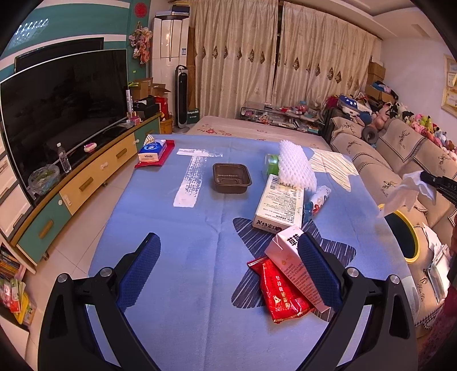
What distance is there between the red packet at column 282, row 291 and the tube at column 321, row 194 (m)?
0.206 metres
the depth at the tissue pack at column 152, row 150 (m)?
0.388 metres
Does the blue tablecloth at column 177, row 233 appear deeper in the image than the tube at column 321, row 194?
nope
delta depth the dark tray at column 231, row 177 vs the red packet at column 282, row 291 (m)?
0.181 metres
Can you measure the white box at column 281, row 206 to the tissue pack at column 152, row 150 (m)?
0.314 metres
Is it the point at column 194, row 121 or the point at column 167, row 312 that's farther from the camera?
the point at column 194, row 121
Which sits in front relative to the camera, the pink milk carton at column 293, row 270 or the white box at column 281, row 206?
the pink milk carton
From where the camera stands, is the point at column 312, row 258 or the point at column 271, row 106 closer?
the point at column 312, row 258
